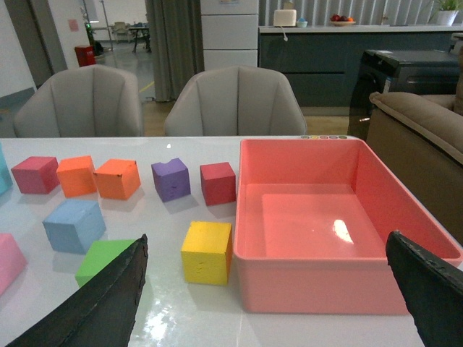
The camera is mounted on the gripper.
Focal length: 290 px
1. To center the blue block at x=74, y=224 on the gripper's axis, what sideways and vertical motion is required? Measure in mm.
left 241 mm, then down 203 mm
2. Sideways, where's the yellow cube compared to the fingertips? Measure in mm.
left 42 mm
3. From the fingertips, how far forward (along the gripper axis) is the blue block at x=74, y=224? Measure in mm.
255 mm
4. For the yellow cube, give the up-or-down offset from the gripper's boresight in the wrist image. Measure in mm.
down 200 mm
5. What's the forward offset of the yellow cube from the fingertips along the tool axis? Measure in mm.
202 mm
